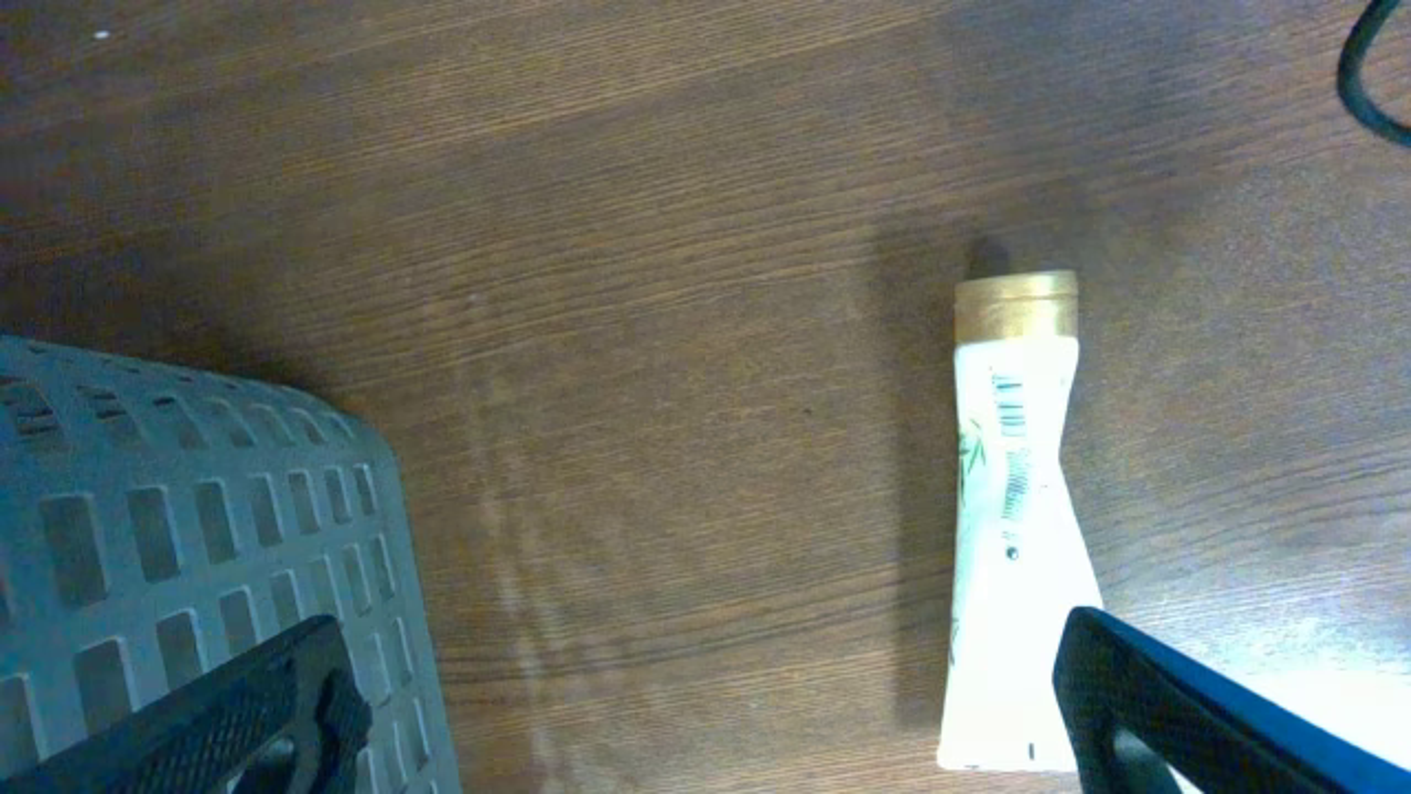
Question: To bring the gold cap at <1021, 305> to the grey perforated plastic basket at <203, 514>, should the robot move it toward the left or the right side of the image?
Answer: left

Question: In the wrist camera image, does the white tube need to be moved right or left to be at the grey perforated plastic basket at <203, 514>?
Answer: left

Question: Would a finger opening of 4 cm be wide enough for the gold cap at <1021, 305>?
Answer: yes

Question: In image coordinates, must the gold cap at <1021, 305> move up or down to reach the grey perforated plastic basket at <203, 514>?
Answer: down

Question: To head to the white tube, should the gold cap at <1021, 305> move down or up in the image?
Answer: down

